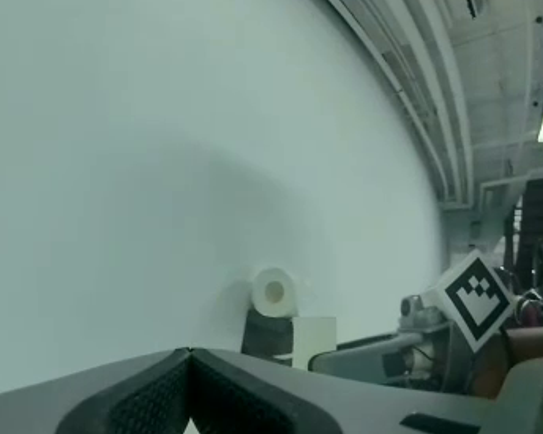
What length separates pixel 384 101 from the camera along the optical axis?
1.591 metres

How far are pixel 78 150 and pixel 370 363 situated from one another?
1.336ft

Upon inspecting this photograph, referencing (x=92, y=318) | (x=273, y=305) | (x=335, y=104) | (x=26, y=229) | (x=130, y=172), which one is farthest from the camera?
(x=335, y=104)

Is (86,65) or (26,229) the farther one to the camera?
(86,65)

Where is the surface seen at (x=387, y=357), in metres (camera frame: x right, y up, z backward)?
(0.102, -0.110, -0.183)

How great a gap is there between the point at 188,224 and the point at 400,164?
62.50 inches

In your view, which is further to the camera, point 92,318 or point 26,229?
point 92,318

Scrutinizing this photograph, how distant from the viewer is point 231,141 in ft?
1.517

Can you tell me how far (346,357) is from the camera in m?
0.191

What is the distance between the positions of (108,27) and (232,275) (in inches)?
19.85

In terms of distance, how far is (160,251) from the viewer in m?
0.320

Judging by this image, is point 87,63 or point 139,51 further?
point 139,51

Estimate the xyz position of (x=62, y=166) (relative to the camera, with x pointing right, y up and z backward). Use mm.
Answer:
(-262, 75, -227)

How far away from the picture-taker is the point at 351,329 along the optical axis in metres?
0.764

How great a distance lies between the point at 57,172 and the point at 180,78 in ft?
0.944

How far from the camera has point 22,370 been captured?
148 millimetres

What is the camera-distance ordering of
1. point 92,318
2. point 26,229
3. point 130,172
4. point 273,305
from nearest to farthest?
1. point 26,229
2. point 92,318
3. point 130,172
4. point 273,305

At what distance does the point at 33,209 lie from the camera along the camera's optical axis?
0.635 feet

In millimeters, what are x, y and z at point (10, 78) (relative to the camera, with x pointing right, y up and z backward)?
(-328, 211, -173)

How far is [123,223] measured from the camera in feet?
0.931

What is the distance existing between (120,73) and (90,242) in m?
0.281

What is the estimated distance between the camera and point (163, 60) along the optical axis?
0.371m

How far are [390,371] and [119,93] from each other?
478mm
